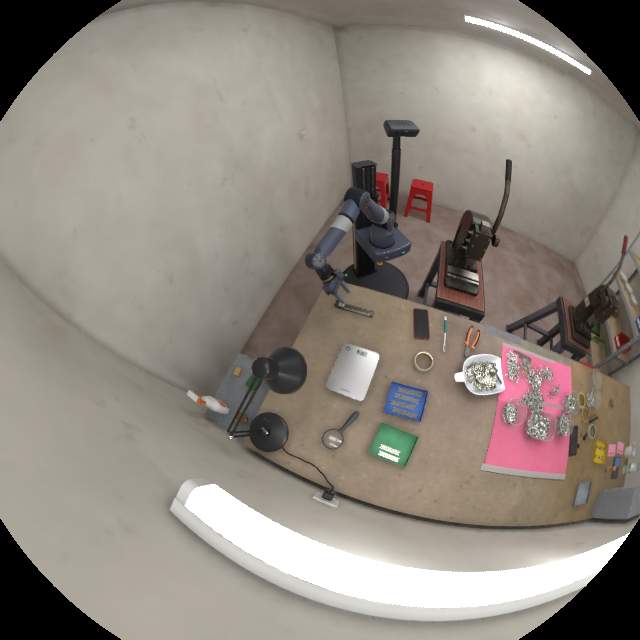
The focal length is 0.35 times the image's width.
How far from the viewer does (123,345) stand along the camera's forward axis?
0.862m

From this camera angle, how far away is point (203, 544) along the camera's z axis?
15.9 cm

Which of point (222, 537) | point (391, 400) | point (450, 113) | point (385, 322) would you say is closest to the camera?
point (222, 537)

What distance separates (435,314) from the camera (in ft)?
3.307

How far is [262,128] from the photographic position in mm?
1194

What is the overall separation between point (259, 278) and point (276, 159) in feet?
3.350

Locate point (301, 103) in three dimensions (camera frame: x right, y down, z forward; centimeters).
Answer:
(-16.7, -195.8, 138.3)

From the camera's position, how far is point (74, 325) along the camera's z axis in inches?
22.71

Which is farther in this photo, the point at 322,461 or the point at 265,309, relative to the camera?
the point at 265,309

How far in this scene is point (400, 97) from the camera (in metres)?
1.635

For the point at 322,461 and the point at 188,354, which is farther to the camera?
the point at 188,354

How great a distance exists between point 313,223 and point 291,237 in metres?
0.478

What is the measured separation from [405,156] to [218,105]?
8.152 feet

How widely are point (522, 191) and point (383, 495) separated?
356.7cm

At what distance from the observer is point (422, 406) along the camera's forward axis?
31.62 inches

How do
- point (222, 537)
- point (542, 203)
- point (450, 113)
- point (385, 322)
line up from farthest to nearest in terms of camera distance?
point (542, 203) → point (450, 113) → point (385, 322) → point (222, 537)

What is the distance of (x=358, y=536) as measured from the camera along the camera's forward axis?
0.358m

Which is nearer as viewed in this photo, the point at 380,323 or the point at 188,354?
the point at 380,323

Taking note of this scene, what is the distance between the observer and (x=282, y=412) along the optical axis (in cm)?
87.5

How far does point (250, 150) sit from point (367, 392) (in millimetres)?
1646

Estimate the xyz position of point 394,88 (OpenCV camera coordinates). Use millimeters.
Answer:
(875, -2718, 1556)

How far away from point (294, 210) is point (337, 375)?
5.587 feet

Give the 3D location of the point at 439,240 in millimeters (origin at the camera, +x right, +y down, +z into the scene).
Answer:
(1409, -937, 2309)
